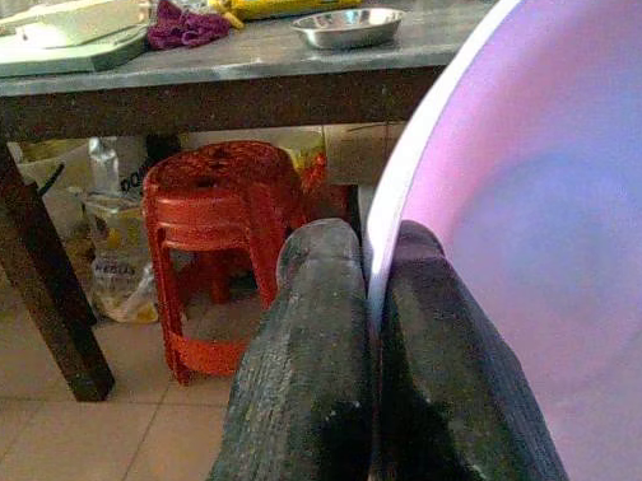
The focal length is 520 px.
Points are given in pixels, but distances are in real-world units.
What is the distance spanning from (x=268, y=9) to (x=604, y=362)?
908 millimetres

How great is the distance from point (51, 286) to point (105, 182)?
42.7 centimetres

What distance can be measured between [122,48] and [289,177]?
375 mm

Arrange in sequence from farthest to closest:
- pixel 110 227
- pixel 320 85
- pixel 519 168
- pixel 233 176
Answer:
1. pixel 110 227
2. pixel 233 176
3. pixel 320 85
4. pixel 519 168

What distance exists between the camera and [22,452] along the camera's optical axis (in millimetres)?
1042

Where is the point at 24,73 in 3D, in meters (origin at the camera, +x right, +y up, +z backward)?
(-0.415, 0.235, -0.722)

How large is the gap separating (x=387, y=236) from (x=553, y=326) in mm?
77

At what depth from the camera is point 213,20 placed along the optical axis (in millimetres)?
808

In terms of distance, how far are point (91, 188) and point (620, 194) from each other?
141.3 cm

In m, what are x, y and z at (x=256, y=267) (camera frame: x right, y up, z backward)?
(-0.118, -0.050, -0.961)

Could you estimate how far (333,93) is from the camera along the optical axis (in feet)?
2.167

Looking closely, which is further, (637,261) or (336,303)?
(637,261)

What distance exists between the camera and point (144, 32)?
80.9 cm

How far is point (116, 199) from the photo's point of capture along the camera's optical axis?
124.0 cm

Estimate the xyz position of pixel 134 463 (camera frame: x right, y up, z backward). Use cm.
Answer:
(-34.9, -41.8, -98.8)

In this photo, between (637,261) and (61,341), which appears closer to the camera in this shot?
(637,261)

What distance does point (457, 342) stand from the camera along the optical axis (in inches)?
2.51

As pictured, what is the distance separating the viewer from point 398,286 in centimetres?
7.3

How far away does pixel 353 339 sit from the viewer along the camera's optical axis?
6.3 centimetres

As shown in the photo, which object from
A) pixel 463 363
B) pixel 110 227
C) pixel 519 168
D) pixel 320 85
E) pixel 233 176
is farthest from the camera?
pixel 110 227

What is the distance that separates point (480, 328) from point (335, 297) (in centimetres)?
1.9

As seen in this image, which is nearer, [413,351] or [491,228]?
[413,351]

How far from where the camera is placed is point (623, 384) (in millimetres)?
136
